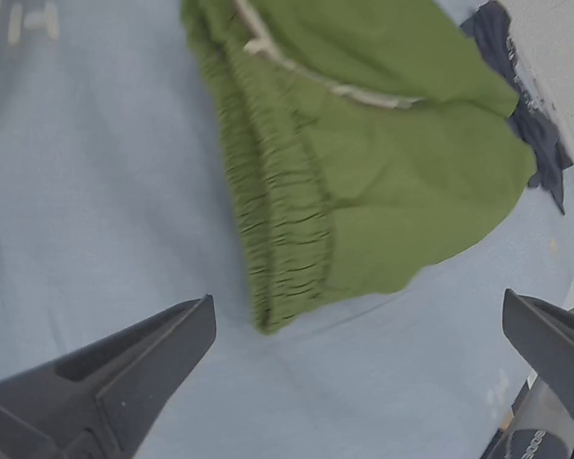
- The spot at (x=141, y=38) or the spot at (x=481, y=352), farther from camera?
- The spot at (x=481, y=352)
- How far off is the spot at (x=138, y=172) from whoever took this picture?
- ~6.2 in
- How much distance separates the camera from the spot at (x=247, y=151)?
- ~5.6 in
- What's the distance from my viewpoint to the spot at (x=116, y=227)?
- ~5.8 in
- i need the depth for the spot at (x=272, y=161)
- ~5.4 in
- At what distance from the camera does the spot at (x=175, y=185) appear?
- ~6.5 in
